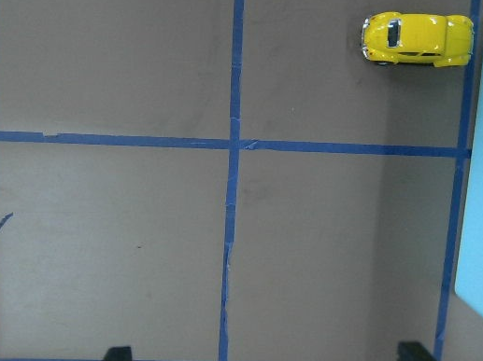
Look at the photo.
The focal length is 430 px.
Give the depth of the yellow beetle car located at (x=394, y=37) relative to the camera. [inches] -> 15.6 in, roughly.
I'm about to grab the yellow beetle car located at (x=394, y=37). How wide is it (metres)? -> Best guess: 0.043 m.
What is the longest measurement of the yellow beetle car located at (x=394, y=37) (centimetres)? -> I'd guess 10.0 cm.
